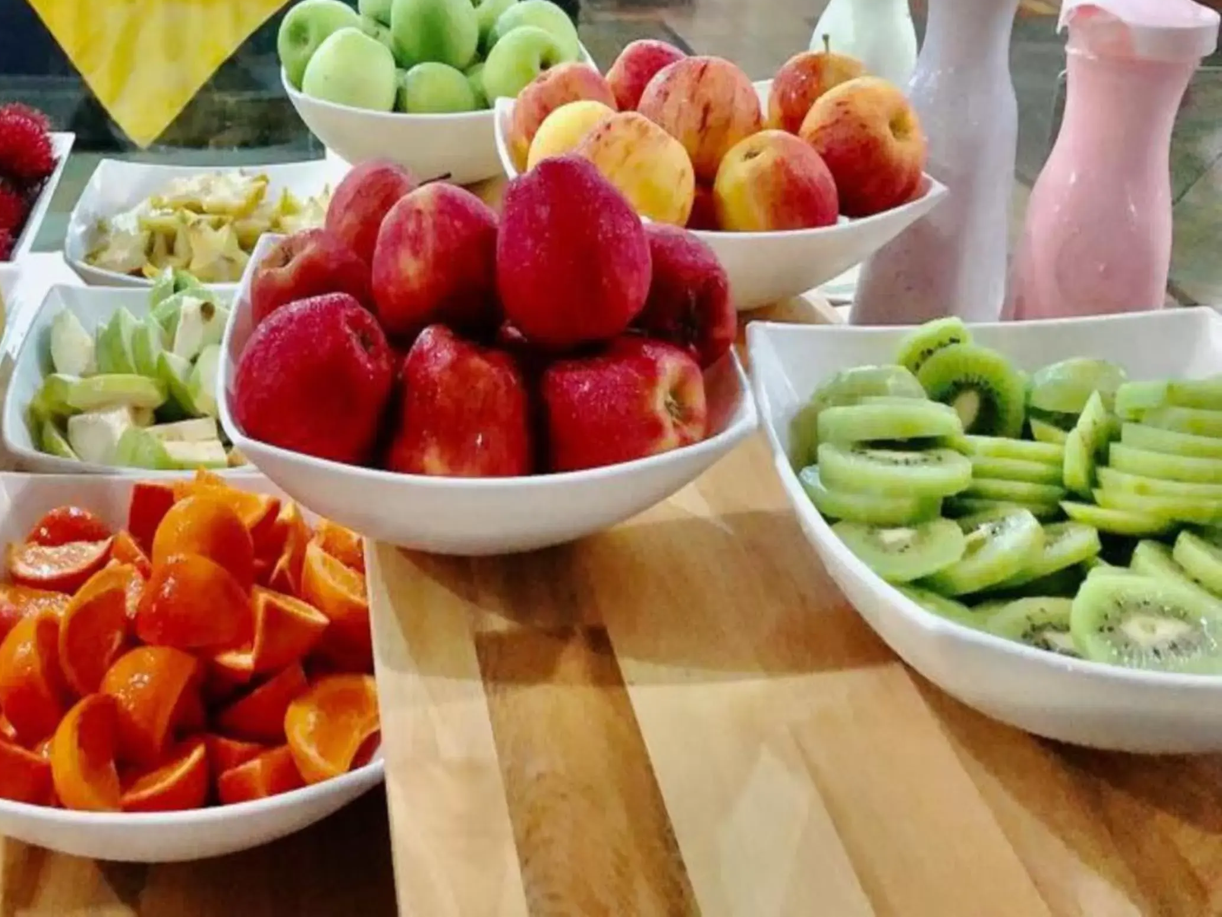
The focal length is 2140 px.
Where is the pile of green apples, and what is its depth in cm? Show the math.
Pixel: (425, 39)
Endpoints: (276, 46), (573, 32)
Span in the image = √((573 - 276)² + (46 - 32)²) = 297 px
Physical span ≈ 21.9 cm
Distance = focal length × physical span / span in the image = 2140 × 21.9 / 297 = 157.8 cm
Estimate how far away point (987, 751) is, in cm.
88.4
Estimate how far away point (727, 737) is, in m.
0.896
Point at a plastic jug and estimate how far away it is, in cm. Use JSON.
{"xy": [959, 130], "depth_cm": 120.9}
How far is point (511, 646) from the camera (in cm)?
94.5
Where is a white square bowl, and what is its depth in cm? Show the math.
Pixel: (481, 498)
Endpoints: (227, 434), (736, 445)
Span in the image = √((736 - 227)² + (445 - 434)²) = 509 px
Physical span ≈ 22.2 cm
Distance = focal length × physical span / span in the image = 2140 × 22.2 / 509 = 93.3 cm
